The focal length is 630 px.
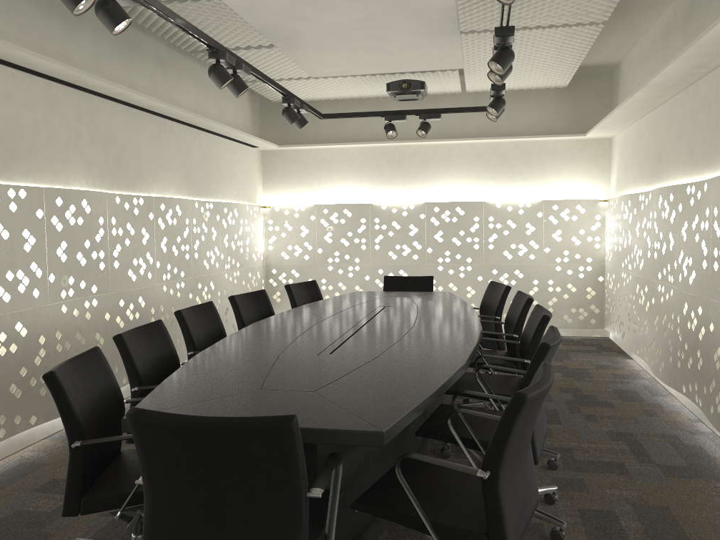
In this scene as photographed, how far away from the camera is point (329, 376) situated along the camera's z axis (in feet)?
7.22

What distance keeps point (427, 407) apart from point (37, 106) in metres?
2.88

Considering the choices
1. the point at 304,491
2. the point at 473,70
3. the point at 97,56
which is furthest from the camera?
the point at 473,70

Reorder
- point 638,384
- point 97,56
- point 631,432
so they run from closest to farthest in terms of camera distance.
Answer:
point 631,432 < point 97,56 < point 638,384

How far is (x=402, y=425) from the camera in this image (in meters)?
1.73

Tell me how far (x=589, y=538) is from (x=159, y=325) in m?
2.00

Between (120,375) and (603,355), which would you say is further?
(603,355)

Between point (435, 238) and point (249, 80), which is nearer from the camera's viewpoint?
point (249, 80)

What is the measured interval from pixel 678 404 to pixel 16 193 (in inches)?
162

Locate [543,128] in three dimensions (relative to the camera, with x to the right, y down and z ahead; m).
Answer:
(1.88, -1.45, 6.50)

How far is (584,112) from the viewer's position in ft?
21.1

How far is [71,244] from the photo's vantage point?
146 inches

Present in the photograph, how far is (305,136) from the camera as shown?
6981 millimetres

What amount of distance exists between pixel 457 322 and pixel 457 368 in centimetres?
110

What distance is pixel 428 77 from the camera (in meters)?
5.69

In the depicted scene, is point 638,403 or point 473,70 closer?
point 638,403

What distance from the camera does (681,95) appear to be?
4.14 m

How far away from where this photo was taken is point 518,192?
6593 millimetres

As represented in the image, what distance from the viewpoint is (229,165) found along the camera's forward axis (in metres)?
6.19

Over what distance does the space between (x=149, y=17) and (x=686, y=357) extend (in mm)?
3911

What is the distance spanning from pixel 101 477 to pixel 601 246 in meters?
5.46

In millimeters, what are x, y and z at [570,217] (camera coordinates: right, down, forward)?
(2110, -531, 6369)

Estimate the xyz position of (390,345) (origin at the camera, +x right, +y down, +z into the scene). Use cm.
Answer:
(13, 33, 275)
